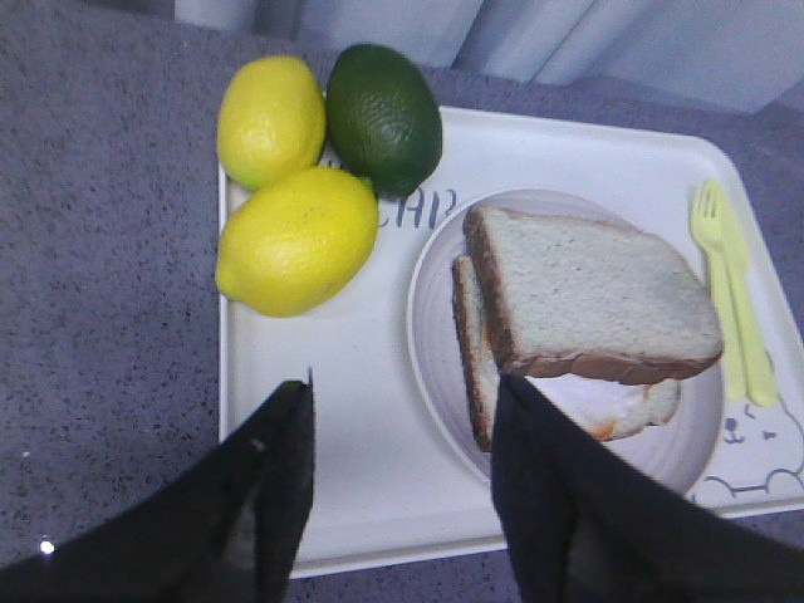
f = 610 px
How wide must the gripper open to fit around the dark green avocado? Measure in cm. Return JSON.
Answer: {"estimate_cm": 7.6}
Can you estimate how far the fried egg at (622, 405) is from the dark green avocado at (383, 119)? Measure in cm. Return JSON.
Answer: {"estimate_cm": 20.7}
